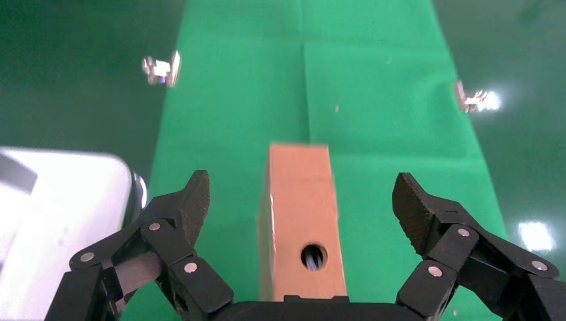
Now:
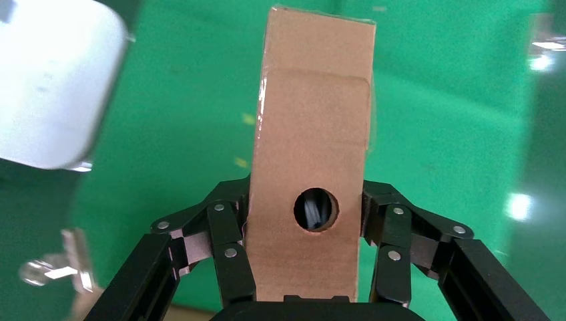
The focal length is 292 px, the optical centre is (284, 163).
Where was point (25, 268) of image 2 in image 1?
out of view
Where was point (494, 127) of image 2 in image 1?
[461, 172]
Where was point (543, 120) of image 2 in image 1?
[497, 157]
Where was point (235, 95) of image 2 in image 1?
[237, 203]
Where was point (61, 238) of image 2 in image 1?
out of view
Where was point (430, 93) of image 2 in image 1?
[397, 159]
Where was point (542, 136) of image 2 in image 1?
[502, 169]
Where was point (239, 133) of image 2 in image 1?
[248, 234]
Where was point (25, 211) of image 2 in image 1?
out of view
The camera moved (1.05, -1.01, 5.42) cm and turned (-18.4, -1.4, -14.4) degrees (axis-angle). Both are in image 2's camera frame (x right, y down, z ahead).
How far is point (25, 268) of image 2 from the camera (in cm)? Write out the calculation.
Same point in image 1: out of view, so can't triangulate
Estimated depth ≈ 37.4 cm
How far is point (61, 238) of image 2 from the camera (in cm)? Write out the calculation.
Same point in image 1: out of view, so can't triangulate
Estimated depth ≈ 37.9 cm
